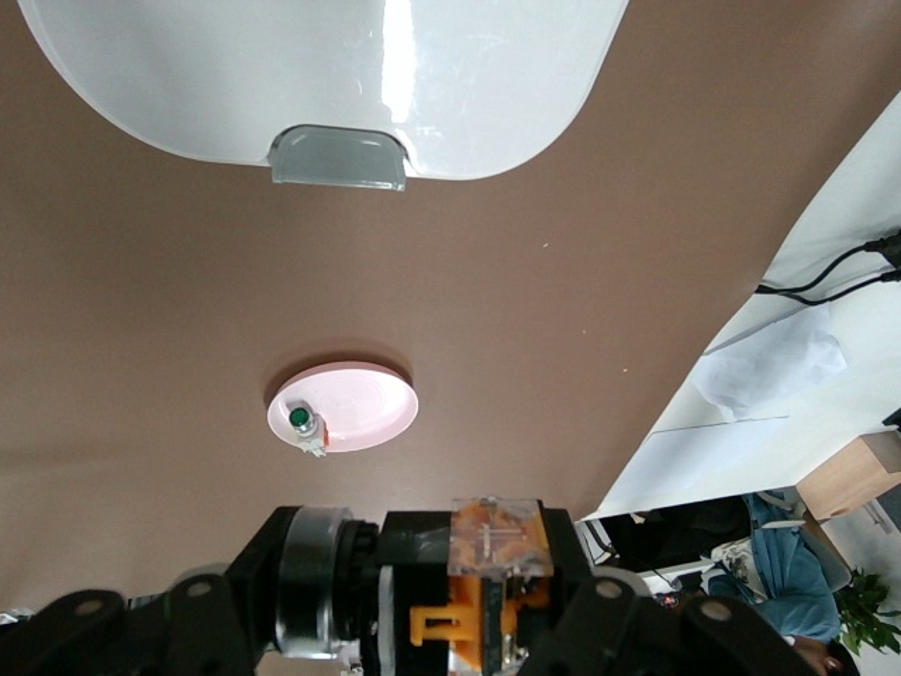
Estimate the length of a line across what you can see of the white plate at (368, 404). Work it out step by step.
Actual span ≈ 17.8 cm
Edges: (269, 407), (417, 407)
Span in pixels = 417 - 269 = 148 px
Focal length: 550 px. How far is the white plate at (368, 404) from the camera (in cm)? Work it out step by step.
Depth = focal length * actual span / span in pixels = 550 * 17.8 / 148 = 66.1 cm
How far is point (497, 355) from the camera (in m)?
0.669
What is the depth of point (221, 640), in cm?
9.0
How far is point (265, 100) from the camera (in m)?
0.234
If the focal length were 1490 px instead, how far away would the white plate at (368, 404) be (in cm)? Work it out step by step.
Depth = focal length * actual span / span in pixels = 1490 * 17.8 / 148 = 179.2 cm
